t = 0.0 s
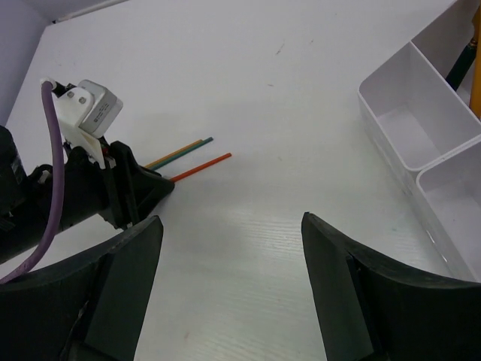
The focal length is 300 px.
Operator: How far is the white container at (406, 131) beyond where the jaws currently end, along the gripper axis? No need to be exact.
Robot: 15 cm
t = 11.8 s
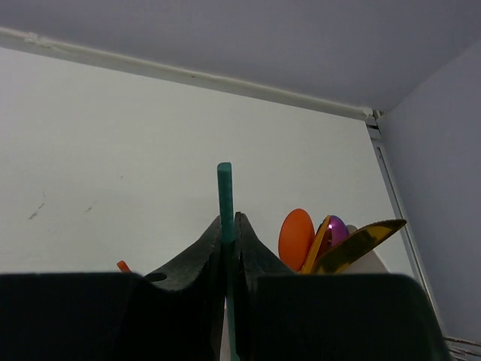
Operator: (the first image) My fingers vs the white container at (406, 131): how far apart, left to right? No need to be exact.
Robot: 17 cm to the right
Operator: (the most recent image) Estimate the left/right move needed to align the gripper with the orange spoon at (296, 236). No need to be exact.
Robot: 4 cm to the right
